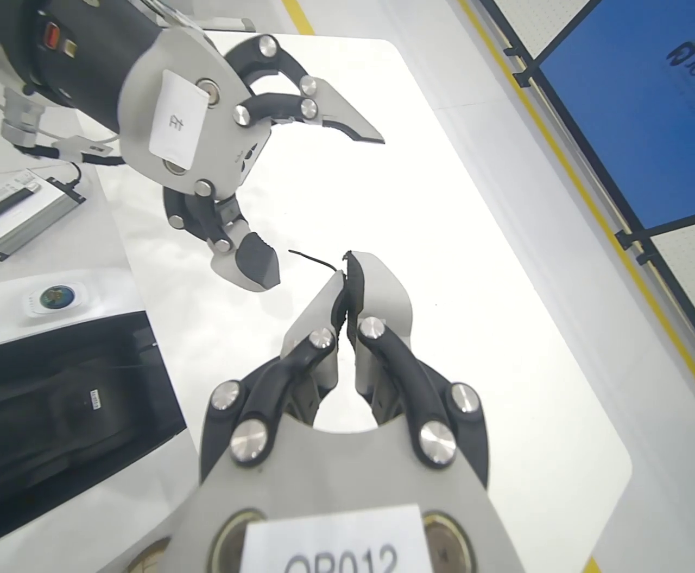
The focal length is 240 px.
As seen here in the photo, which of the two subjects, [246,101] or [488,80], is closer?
[246,101]

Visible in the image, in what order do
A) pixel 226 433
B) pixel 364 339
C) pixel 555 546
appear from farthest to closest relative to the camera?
pixel 555 546, pixel 364 339, pixel 226 433

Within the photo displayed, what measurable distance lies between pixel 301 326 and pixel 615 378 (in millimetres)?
1881

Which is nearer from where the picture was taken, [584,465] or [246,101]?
[246,101]

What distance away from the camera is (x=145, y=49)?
0.364ft

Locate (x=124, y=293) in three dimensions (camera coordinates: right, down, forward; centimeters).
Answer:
(-47.6, 5.0, 48.2)

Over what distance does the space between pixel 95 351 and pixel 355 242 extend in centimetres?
52.7

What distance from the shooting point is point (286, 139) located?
0.38 metres

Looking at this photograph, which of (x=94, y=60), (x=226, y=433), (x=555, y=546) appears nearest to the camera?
(x=226, y=433)

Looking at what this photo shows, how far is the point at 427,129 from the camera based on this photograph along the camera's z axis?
0.47 m

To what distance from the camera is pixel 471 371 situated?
383 mm

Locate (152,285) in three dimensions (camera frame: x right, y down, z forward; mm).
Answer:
(-247, 19, 283)

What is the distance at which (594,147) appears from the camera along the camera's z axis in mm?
1526

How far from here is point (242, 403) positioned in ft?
0.21

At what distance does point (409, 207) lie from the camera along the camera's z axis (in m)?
0.42

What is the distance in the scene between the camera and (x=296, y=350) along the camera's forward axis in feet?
0.25

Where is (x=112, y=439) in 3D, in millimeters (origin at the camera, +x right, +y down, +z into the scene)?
(-443, 302, 423)

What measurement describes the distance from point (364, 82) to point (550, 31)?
1.94 meters

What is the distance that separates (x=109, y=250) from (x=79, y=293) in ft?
0.69

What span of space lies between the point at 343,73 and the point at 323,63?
38 mm

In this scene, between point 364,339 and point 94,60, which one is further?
point 94,60

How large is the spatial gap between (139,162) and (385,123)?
0.41 metres

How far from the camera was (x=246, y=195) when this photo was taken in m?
0.34
